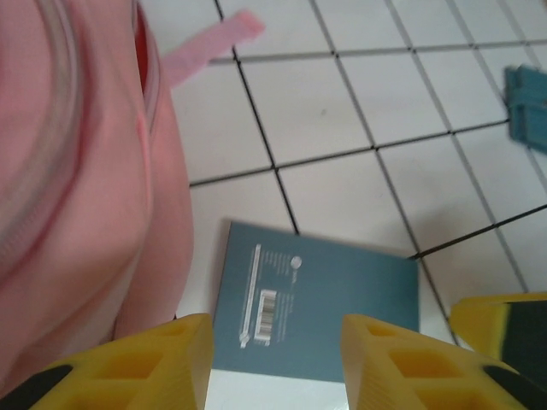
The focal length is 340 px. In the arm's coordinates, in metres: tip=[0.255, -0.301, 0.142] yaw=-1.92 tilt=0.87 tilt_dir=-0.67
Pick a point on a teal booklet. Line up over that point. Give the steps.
Teal booklet: at (289, 286)
Going straight down, the gripper lands at: (202, 329)
Offset right in the picture: about 0.053 m
Offset up in the picture: about 0.027 m
Picture right, in the arm's axes = (cos(yaw), sin(yaw)) = (cos(-1.92), sin(-1.92)) = (-0.342, -0.940)
Picture up, in the arm's axes = (-sin(yaw), cos(yaw)) = (0.940, -0.342)
Move = offset right * picture right + offset up * picture up = 0.053 * (-0.342, -0.940) + 0.027 * (0.940, -0.342) = (0.007, -0.059) m
New position = tip + move = (0.255, -0.301) + (0.007, -0.059) = (0.262, -0.360) m
Distance to move = sqrt(0.007^2 + (-0.059)^2) = 0.059 m
Lined up already (within 0.02 m)? 0.059 >= 0.02, so no
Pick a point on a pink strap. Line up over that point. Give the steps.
Pink strap: at (217, 38)
Going straight down, the gripper lands at: (202, 329)
Offset right in the picture: about -0.005 m, after correcting for the viewing angle (in raw pixels, the point is right of the landing spot)
Offset up in the picture: about 0.229 m
Picture right, in the arm's axes = (cos(yaw), sin(yaw)) = (cos(-1.92), sin(-1.92)) = (-0.342, -0.940)
Picture up, in the arm's axes = (-sin(yaw), cos(yaw)) = (0.940, -0.342)
Move = offset right * picture right + offset up * picture up = -0.005 * (-0.342, -0.940) + 0.229 * (0.940, -0.342) = (0.217, -0.074) m
New position = tip + move = (0.255, -0.301) + (0.217, -0.074) = (0.472, -0.375) m
Distance to move = sqrt(0.217^2 + (-0.074)^2) = 0.229 m
Lined up already (within 0.02 m)? 0.229 >= 0.02, so no
